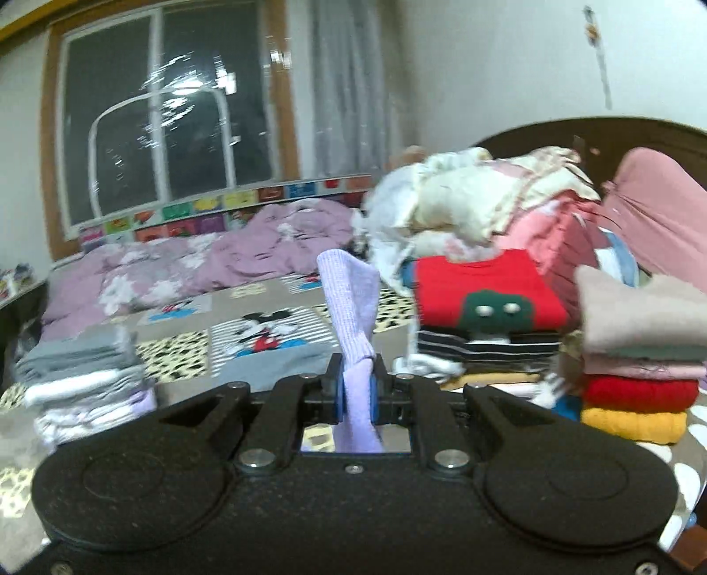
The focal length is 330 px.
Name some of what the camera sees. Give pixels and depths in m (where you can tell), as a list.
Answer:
- lilac garment (351,305)
- red sweater (486,288): 0.400 m

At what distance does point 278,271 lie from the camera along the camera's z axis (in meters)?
1.385

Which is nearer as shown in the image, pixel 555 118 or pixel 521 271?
pixel 521 271

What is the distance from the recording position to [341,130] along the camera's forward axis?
1.694 metres

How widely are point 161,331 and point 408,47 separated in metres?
2.022

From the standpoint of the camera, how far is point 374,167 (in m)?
1.836

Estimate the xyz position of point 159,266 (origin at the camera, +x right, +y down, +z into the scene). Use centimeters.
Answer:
(-86.3, -7.9, 126.9)

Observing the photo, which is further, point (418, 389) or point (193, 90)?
point (193, 90)

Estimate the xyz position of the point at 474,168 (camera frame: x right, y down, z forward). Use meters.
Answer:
(0.322, -0.313, 0.811)

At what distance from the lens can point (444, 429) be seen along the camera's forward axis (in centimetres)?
6.9

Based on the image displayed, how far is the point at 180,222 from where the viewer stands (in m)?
1.504

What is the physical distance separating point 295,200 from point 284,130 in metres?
0.411

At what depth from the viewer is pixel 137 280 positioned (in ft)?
3.870

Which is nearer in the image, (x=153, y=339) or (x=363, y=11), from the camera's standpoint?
(x=153, y=339)

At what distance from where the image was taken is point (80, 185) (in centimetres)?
123.3

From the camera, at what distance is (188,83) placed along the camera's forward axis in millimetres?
1364

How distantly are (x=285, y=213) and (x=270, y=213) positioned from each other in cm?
8.0

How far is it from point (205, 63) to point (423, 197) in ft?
4.836
